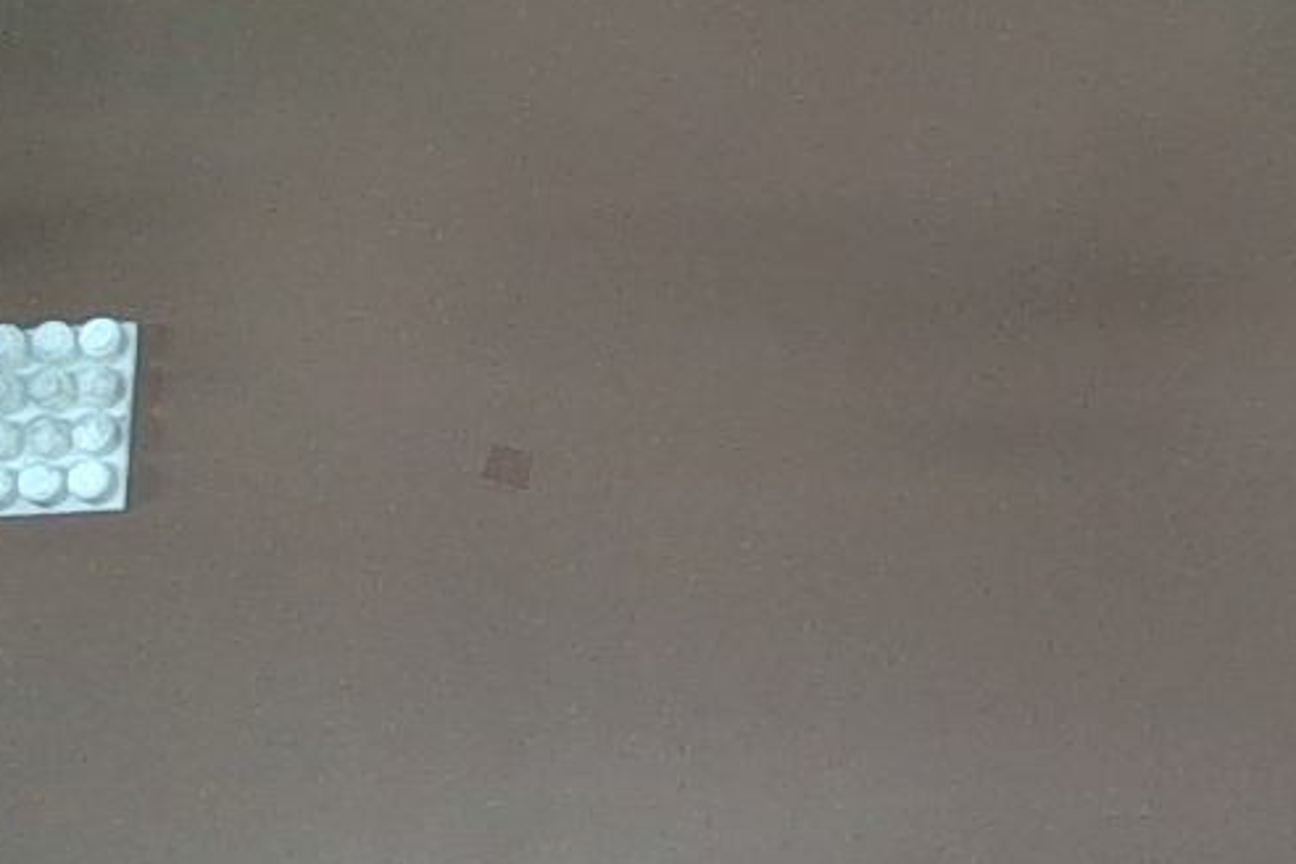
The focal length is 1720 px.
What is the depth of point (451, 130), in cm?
119.0
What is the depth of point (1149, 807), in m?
1.039
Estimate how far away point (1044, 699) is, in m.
1.062
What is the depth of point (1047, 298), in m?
1.147
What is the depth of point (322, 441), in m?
1.117
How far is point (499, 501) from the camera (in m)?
1.104
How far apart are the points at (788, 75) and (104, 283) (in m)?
0.487
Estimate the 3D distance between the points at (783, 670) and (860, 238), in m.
0.300
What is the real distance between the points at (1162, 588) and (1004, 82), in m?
0.373
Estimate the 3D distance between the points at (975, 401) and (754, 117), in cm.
25.4
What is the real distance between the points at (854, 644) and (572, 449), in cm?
22.2
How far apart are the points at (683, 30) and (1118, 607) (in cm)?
50.2
